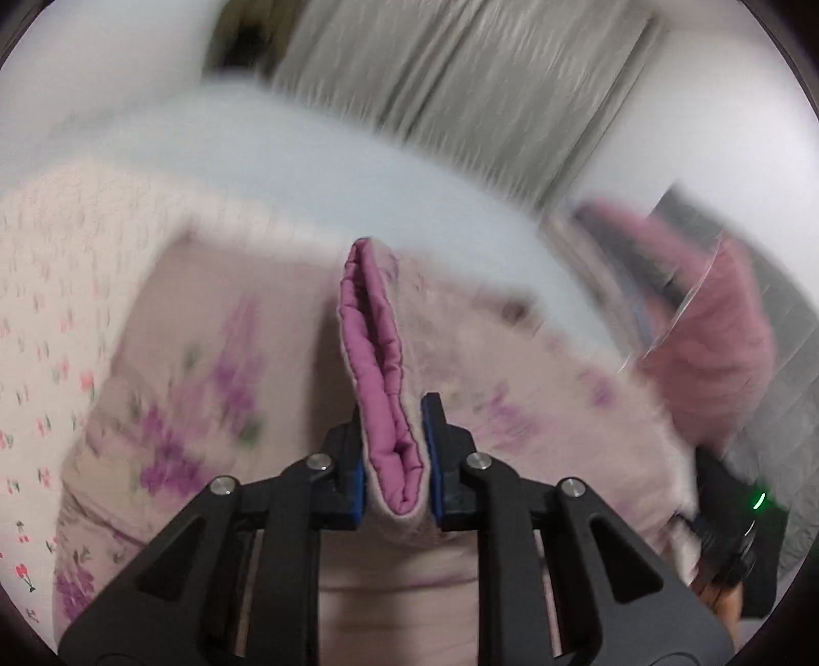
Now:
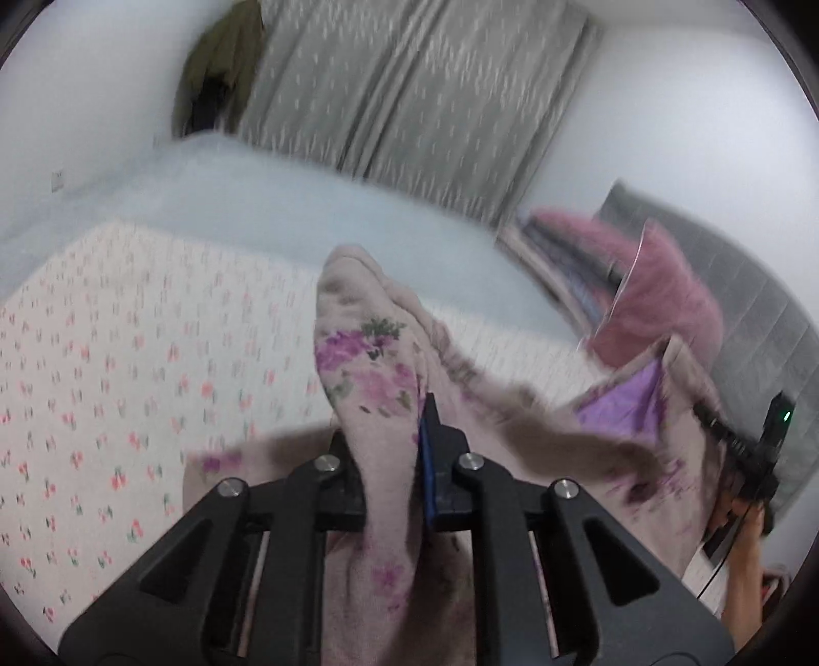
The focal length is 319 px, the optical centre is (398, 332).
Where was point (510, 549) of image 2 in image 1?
on the gripper
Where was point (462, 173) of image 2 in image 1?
[508, 153]
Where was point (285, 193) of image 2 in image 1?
[307, 144]
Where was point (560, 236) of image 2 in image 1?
[612, 232]
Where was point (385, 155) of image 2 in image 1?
[427, 124]
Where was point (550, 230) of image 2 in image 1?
[600, 225]
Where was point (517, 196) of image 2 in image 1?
[562, 186]
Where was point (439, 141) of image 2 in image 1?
[487, 116]
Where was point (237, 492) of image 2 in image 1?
on the gripper
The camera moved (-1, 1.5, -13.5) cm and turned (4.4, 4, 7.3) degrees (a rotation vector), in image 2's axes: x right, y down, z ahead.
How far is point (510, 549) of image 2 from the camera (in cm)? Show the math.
Same point in image 1: it moves with the camera, so can't triangulate
Estimated depth ≈ 5.0 cm
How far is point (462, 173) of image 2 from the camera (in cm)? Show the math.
Same point in image 1: (508, 153)
Lens distortion: too large to triangulate
Estimated depth ≈ 210.9 cm
